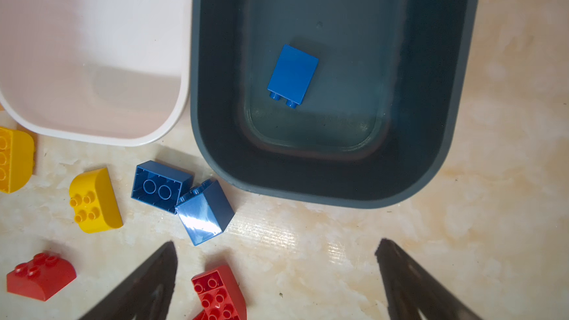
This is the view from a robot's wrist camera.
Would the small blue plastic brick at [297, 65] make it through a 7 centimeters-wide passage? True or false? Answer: true
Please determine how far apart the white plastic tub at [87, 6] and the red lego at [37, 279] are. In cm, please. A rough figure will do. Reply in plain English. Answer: roughly 27 centimeters
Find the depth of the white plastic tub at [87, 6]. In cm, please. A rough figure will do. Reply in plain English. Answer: 22 centimeters.
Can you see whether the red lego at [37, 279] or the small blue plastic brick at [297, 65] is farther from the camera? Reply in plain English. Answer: The more distant is the red lego.
